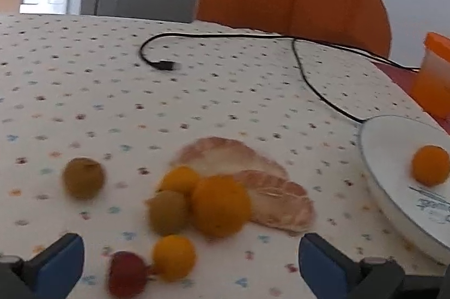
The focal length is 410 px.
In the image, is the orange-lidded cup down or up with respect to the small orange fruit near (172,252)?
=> up
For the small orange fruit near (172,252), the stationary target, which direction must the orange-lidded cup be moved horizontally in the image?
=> left
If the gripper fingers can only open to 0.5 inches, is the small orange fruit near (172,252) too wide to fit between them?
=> yep
